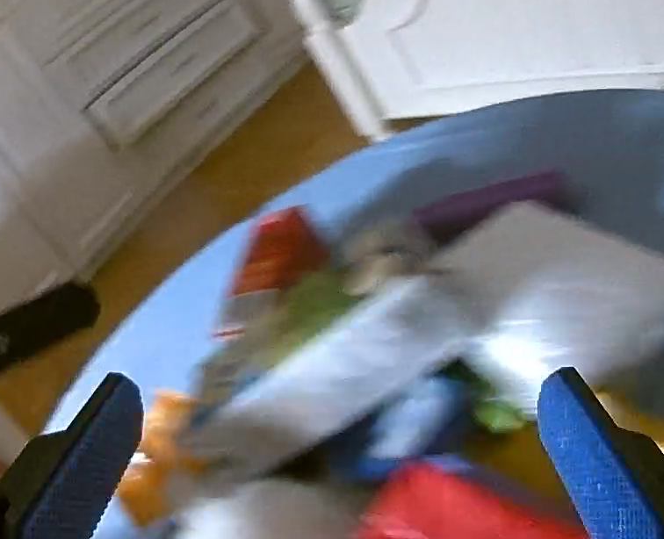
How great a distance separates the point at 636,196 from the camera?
245mm

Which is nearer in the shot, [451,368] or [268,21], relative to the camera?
[451,368]

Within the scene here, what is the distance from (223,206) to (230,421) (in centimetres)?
172.9

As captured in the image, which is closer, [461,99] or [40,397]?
[461,99]

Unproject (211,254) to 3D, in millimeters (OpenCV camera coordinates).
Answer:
(-94, -12, 416)

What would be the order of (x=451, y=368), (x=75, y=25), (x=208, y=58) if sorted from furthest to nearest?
(x=208, y=58), (x=75, y=25), (x=451, y=368)

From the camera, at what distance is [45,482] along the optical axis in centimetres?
7.5

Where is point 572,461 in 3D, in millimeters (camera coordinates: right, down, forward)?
(47, 38, 95)

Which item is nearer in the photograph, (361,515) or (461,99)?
(361,515)

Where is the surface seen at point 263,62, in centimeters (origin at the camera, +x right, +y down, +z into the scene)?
(-32.8, -98.6, 246.1)

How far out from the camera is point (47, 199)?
1.897 meters

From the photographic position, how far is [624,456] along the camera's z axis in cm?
7.9

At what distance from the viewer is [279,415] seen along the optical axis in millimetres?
205

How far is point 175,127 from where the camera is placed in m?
2.216

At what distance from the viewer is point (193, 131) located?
2.278m

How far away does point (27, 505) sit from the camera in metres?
0.070

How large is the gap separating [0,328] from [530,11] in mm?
1031

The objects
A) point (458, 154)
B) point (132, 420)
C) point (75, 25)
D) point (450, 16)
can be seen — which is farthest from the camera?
point (75, 25)

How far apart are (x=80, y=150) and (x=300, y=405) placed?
207.7 cm

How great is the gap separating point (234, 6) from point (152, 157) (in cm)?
81.8

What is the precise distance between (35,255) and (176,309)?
1833mm

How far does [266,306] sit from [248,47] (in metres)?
2.416

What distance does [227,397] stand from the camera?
0.213 meters
